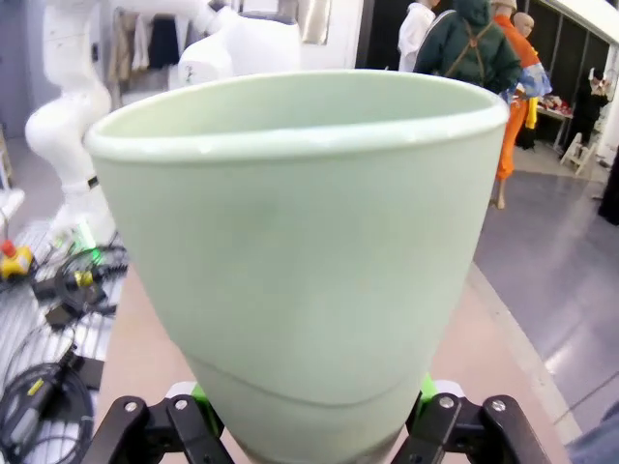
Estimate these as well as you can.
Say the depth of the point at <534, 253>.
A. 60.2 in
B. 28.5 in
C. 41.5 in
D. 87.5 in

D

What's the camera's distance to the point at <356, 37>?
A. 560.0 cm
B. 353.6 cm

B

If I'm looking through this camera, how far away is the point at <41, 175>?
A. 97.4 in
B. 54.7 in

A

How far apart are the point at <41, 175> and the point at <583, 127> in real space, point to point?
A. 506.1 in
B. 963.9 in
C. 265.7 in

C

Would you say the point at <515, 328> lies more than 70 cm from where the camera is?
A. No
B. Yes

B

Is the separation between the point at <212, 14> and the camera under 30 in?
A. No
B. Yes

B

